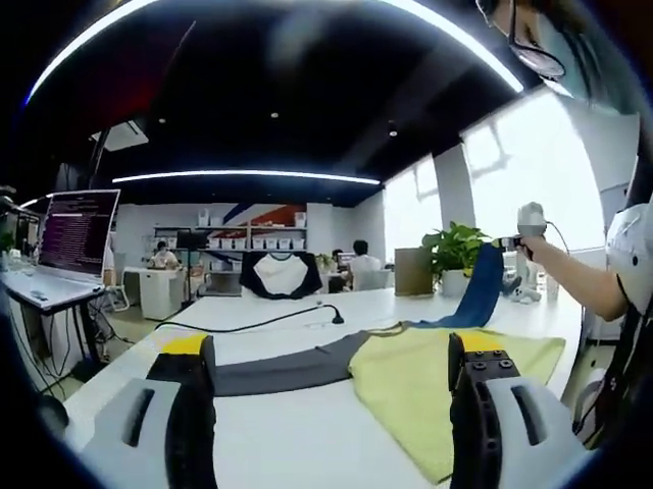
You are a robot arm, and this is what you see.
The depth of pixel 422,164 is 342 centimeters.
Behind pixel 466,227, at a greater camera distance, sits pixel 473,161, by 146 centimeters.
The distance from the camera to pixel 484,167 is 219 centimeters.
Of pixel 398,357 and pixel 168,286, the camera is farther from pixel 168,286.
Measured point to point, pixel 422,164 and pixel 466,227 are 301 centimeters apart.
